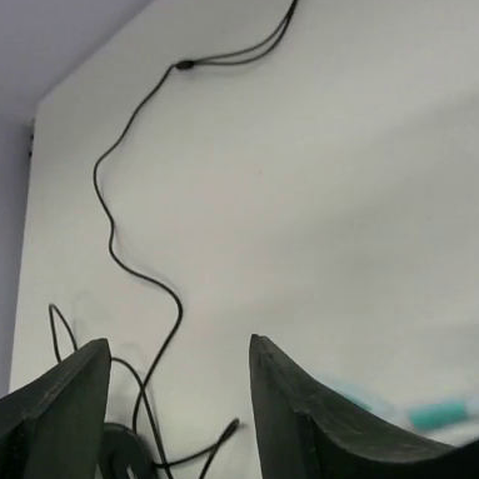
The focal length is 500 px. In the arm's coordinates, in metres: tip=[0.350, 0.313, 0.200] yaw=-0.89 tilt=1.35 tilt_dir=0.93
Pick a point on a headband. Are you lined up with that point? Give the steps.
Headband: at (444, 413)
Spot straight below the gripper: (425, 402)
Gap right in the image ≈ 0.008 m
Gap up in the image ≈ -0.006 m
Image right, in the arm's axes = (cos(yaw), sin(yaw)) = (cos(-0.89), sin(-0.89)) = (0.629, -0.777)
Image up, in the arm's axes = (-sin(yaw), cos(yaw)) = (0.777, 0.629)
Move = gap right × image right + gap up × image up = 0.008 × (0.629, -0.777) + (-0.006) × (0.777, 0.629) = (0.000, -0.010) m
Goal = tip + move = (0.350, 0.313) + (0.000, -0.010) = (0.350, 0.303) m
Length of the move = √(0.000² + (-0.010)²) = 0.010 m
Lined up (within 0.02 m)? 0.010 < 0.02, so yes
